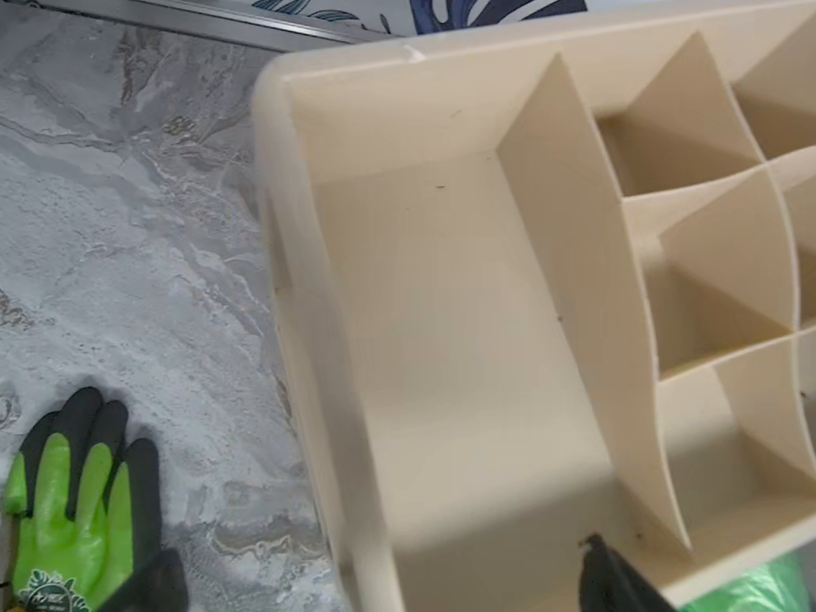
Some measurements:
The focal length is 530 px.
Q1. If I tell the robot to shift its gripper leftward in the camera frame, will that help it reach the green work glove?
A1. yes

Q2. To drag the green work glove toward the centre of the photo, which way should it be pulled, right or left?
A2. right

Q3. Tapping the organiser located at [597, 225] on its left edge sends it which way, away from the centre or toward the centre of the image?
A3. away from the centre

